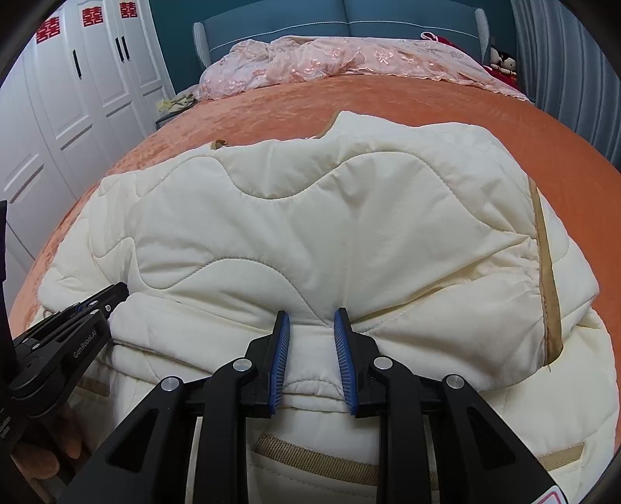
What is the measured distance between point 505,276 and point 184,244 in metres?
0.17

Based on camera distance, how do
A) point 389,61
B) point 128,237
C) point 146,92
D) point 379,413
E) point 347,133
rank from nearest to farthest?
1. point 379,413
2. point 128,237
3. point 347,133
4. point 389,61
5. point 146,92

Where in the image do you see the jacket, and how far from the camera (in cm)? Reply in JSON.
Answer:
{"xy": [330, 216], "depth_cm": 11.8}

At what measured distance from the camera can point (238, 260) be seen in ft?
0.41

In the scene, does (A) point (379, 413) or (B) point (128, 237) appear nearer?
(A) point (379, 413)

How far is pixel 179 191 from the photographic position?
0.14 m

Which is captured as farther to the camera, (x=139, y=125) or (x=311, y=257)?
(x=139, y=125)

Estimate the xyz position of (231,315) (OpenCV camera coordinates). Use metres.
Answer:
(-0.042, 0.029, 0.119)

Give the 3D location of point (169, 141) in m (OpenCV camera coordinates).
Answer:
(-0.381, -0.319, 0.508)

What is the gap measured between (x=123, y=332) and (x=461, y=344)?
18.1cm

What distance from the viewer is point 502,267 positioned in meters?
0.09

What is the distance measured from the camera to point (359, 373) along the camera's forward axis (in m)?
0.07

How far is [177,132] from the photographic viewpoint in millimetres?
563

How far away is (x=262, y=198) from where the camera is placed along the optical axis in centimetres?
13.0

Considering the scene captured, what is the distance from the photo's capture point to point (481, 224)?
96 millimetres

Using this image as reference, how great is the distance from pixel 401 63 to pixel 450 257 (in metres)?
1.17

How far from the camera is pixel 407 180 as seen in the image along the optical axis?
10.8cm

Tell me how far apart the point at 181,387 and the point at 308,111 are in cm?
48.2

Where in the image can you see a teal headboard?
[349, 19]
